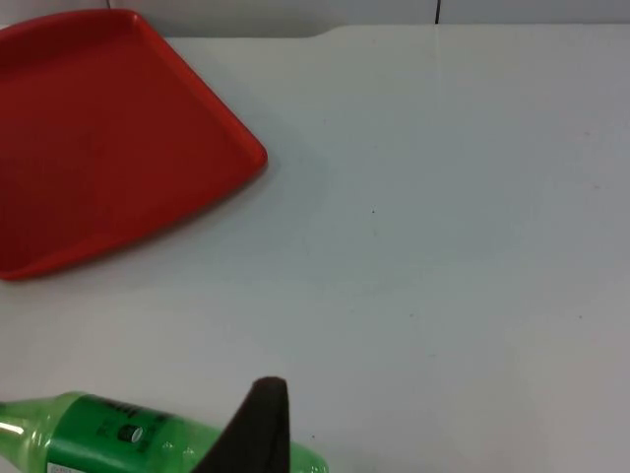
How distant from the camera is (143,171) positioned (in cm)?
57.3

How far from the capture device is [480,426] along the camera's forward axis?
15.65 inches

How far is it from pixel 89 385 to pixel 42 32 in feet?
1.513

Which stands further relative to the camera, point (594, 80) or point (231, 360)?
point (594, 80)

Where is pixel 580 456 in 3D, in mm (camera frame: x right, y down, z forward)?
(168, 128, 382)

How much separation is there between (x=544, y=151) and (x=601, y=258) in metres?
0.132

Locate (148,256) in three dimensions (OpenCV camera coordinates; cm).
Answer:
(-13.9, 0.2, 50.6)

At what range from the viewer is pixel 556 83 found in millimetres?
634

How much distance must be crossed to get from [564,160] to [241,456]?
1.782ft

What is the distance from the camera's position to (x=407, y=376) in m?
0.423

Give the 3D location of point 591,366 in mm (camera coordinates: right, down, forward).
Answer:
(193, 78, 422)

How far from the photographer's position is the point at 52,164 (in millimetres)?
585

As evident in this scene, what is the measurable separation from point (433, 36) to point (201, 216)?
14.39 inches

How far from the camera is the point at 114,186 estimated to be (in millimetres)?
561

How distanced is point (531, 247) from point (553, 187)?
0.077m

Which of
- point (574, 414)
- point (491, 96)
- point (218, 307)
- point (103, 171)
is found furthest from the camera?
point (491, 96)

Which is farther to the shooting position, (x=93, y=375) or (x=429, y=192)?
(x=429, y=192)

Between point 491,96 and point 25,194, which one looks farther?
point 491,96

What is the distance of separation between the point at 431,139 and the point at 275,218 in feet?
0.587

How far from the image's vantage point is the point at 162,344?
0.449 metres

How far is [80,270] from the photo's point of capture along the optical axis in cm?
50.0

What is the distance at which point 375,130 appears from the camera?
1.964 feet

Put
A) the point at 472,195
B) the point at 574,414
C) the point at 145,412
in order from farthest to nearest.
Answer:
the point at 472,195, the point at 574,414, the point at 145,412
